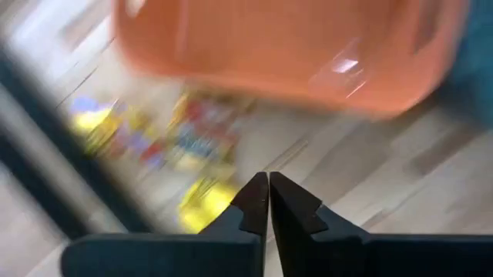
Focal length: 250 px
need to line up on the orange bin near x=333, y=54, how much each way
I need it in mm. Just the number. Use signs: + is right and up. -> (+63, +52)
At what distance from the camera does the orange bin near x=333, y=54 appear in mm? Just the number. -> 215
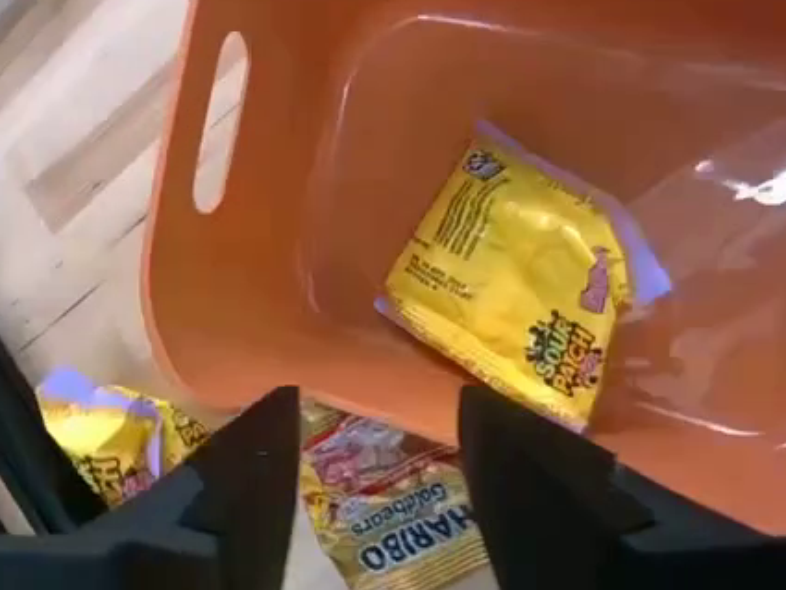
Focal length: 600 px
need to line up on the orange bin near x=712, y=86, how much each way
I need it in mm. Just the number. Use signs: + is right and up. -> (+100, +58)
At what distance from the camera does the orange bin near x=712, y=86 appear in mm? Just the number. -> 172
